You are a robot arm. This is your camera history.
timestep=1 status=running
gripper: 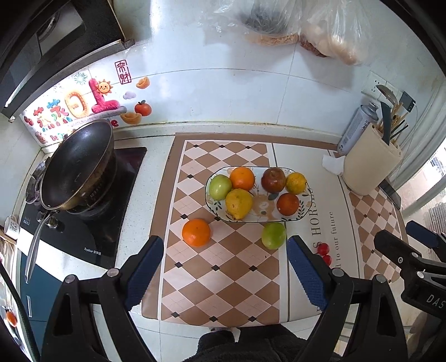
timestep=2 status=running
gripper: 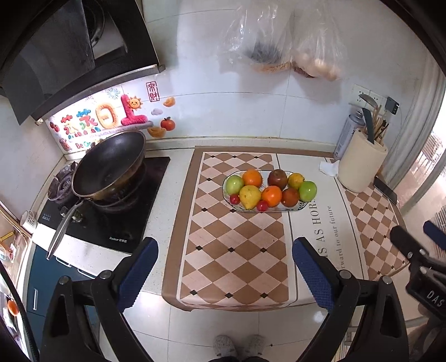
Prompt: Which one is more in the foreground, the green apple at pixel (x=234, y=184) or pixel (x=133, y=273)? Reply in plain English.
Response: Pixel (x=133, y=273), it seems.

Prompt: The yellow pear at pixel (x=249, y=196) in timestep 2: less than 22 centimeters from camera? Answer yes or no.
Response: No

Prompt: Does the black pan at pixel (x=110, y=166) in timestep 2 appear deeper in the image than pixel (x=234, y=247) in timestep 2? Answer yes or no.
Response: Yes

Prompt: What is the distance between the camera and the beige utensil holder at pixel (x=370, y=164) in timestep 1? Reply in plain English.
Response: Maybe 35.3 centimeters.

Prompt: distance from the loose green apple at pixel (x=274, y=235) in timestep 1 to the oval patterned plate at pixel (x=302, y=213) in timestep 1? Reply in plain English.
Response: Looks like 11.0 centimeters.

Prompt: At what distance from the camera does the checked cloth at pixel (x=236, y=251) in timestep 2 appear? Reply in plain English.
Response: 41.9 centimeters.

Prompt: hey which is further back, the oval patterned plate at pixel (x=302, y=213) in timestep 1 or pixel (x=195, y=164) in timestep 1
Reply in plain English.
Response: The farther one is pixel (x=195, y=164) in timestep 1.

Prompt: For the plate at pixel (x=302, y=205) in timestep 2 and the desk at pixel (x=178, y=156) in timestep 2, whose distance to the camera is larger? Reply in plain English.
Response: Looks like the desk.

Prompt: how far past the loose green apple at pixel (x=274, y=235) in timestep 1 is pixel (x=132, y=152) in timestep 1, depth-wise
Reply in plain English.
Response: 18.2 centimeters more distance.

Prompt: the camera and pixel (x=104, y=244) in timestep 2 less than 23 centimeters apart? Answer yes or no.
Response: No

